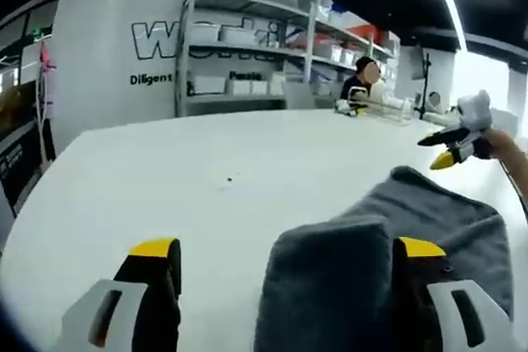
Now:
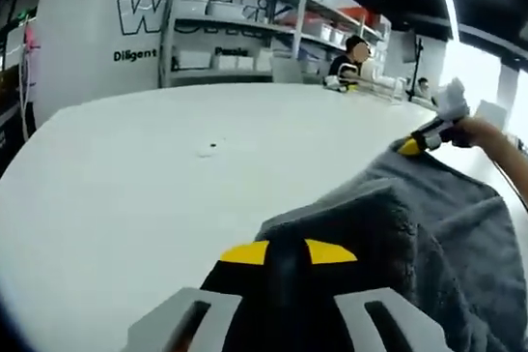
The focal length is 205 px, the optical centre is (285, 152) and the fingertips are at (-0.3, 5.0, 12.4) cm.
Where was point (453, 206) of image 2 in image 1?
[444, 229]
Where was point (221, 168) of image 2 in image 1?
[236, 199]
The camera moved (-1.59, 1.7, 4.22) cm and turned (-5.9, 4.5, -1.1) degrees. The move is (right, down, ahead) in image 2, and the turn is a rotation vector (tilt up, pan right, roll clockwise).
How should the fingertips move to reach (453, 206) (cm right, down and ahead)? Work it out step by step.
Same point in image 1: (444, 229)
Lens distortion: too large to triangulate
Depth ≈ 21.1 cm
Right of the camera ≈ 23.8 cm
Down from the camera ≈ 7.6 cm
From the fingertips = (right, down, depth) − fingertips = (23.8, 7.6, 21.1) − (-0.3, 5.0, 12.4) = (24.1, 2.6, 8.7) cm
Would the fingertips close on that exact spot? no
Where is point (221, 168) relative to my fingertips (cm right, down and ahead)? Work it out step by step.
Same point in image 1: (236, 199)
Lens distortion: small
With the camera's turn undone = (236, 199) rotated by (5.9, -4.5, 1.1) degrees = (219, 177)
Parallax in y = 177 − 168 = 9 px, too small to triangulate
Depth ≈ 24.8 cm
Right of the camera ≈ -8.1 cm
Down from the camera ≈ 2.0 cm
From the fingertips = (right, down, depth) − fingertips = (-8.1, 2.0, 24.8) − (-0.3, 5.0, 12.4) = (-7.8, -3.0, 12.4) cm
Would the fingertips close on that exact spot? no
